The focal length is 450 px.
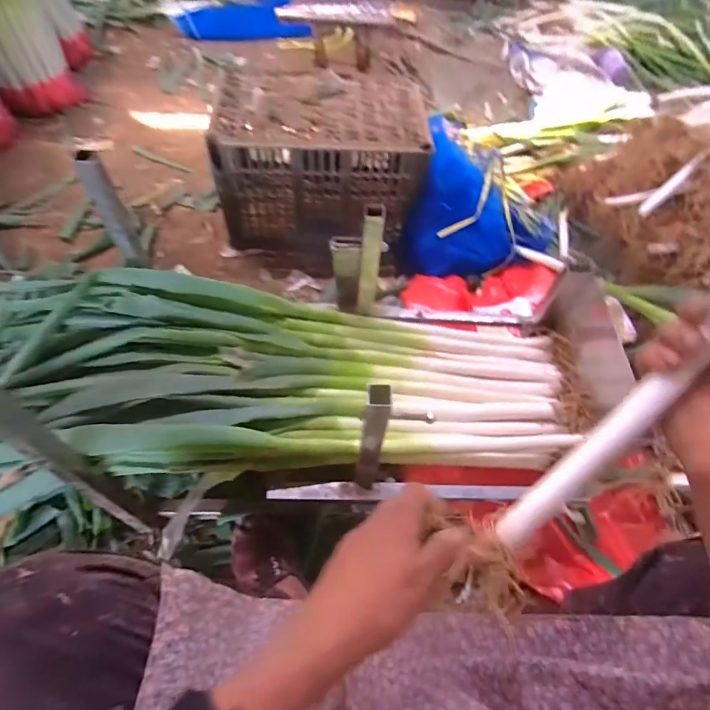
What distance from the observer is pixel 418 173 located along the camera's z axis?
3.235ft

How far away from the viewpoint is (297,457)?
60.2 centimetres

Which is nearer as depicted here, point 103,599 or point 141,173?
point 103,599

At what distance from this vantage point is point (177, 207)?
1.236 meters

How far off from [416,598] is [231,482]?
57.5 cm

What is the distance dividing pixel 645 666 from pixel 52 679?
0.453m

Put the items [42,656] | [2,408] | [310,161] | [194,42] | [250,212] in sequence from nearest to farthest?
[42,656] < [2,408] < [310,161] < [250,212] < [194,42]

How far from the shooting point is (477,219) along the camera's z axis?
1013 millimetres

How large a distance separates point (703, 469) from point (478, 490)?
384mm

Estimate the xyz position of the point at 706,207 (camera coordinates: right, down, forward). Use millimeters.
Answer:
(570, -238, 711)

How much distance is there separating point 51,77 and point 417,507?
180.8 centimetres

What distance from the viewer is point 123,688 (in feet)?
1.080

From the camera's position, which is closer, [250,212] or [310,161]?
[310,161]

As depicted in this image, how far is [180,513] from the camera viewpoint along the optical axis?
0.760m

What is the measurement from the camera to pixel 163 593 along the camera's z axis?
0.399 metres

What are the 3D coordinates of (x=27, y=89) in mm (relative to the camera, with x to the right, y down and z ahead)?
(-1024, -832, 1462)

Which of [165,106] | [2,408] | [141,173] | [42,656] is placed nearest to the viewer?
[42,656]

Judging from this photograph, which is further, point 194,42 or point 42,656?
point 194,42

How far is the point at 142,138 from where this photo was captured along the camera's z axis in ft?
4.676

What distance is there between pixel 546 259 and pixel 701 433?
78.2 cm

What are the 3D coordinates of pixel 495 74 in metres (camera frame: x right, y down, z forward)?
(0.539, -1.068, 1.710)

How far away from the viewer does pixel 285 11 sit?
1.249m

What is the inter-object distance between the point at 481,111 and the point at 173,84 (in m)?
1.096
